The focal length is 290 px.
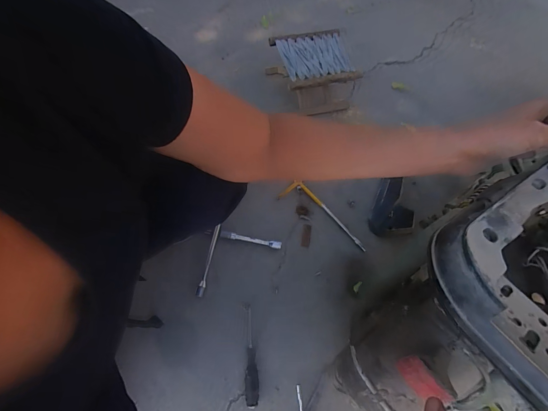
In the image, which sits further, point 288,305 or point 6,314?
point 288,305

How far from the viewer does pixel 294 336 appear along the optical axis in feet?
2.296

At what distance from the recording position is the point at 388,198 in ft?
2.810

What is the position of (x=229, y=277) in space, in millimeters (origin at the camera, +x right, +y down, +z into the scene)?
(-114, 183, 734)

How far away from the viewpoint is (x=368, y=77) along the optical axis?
1054mm

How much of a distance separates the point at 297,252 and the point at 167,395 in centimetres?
43.4

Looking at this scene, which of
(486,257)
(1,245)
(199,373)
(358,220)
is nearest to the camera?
(1,245)

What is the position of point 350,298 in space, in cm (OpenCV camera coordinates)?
(19.4, 23.7, 73.0)

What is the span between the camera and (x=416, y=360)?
328 millimetres

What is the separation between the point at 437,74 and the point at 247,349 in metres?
1.194

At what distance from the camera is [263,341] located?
688mm

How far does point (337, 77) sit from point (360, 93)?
10.20 inches

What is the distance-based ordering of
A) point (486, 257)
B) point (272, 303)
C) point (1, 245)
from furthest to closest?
point (272, 303) > point (486, 257) > point (1, 245)

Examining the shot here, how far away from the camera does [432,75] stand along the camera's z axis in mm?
1124

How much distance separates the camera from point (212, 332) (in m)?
0.681

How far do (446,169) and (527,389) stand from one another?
0.207 meters

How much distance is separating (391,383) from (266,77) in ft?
2.993

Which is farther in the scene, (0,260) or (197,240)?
(197,240)

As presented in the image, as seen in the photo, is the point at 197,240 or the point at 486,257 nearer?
the point at 486,257

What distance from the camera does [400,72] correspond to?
1.101 metres

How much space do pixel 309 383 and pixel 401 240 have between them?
439mm

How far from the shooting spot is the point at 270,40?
0.868 metres

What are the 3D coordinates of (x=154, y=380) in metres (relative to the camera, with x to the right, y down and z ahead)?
(-0.258, 0.377, 0.620)
